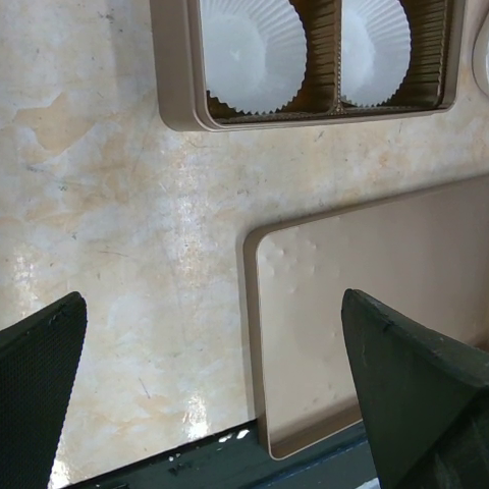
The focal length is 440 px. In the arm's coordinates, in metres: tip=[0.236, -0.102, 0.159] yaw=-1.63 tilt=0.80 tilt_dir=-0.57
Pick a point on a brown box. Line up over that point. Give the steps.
Brown box: pixel (193, 111)
Where the gripper would land: (109, 234)
Error right in the picture ≈ 0.035 m
Error up in the picture ≈ 0.071 m
Picture right, in the arm's axes = (cos(yaw), sin(yaw)) = (cos(-1.63), sin(-1.63)) = (-0.059, -0.998)
Picture up, in the arm's axes = (-sin(yaw), cos(yaw)) = (0.998, -0.059)
Move = error right × picture right + error up × picture up = 0.035 × (-0.059, -0.998) + 0.071 × (0.998, -0.059) = (0.069, -0.039) m
New position = tip + move = (0.236, -0.102) + (0.069, -0.039) = (0.305, -0.141) m
Length of the move = √(0.069² + (-0.039)²) = 0.079 m
Lined up to begin with (within 0.02 m)? 0.079 ≥ 0.02, so no
